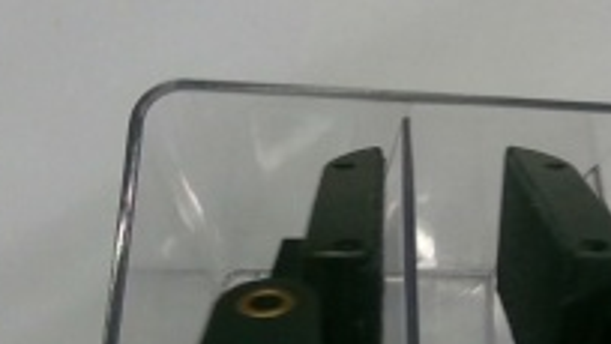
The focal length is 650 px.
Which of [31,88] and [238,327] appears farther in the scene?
[31,88]

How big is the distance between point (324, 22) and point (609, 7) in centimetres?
10.9

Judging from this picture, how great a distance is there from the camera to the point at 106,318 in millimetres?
187

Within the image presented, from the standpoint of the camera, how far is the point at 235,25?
0.233m

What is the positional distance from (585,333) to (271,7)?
0.183 meters

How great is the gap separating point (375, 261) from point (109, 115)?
15.3 cm

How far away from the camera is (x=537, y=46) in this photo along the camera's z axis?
23.3 cm

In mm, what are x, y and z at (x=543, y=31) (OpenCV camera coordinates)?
(88, -52, 235)

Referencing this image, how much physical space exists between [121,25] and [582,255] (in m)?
0.191

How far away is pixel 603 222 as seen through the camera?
0.275ft

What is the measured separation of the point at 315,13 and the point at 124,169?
0.278 ft

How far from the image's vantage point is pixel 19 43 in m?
0.228

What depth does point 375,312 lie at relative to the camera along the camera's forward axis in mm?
84

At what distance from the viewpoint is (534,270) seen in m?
0.090

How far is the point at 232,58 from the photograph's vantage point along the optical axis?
0.227 m

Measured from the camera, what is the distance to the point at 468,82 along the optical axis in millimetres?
226

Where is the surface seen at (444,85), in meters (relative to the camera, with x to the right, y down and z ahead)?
(0.049, -0.030, 0.225)

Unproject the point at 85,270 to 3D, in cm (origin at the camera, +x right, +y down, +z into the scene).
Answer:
(-6.3, 2.9, 19.7)

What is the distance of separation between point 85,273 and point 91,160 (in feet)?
0.119
